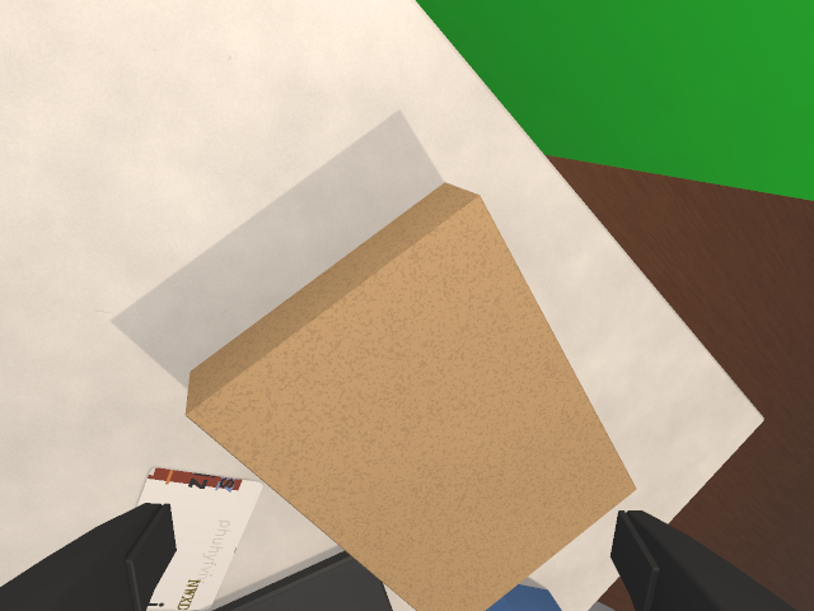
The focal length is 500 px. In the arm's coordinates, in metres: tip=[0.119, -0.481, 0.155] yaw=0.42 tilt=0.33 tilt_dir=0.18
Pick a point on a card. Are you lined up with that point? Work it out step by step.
Card: pixel (199, 532)
Spot straight below the gripper: (312, 325)
Gap right in the image ≈ -0.057 m
Gap up in the image ≈ -0.123 m
Image right, in the arm's axes = (cos(yaw), sin(yaw)) = (cos(0.42), sin(0.42)) = (0.913, 0.408)
Image up, in the arm's axes = (-sin(yaw), cos(yaw)) = (-0.408, 0.913)
Move = gap right · image right + gap up · image up = -0.057 · (0.913, 0.408) + (-0.123) · (-0.408, 0.913) = (-0.002, -0.136) m
New position = tip + move = (0.119, -0.481) + (-0.002, -0.136) = (0.117, -0.617) m
Distance to move = √((-0.002)² + (-0.136)²) = 0.136 m
Lined up (within 0.02 m)? 0.136 ≥ 0.02, so no
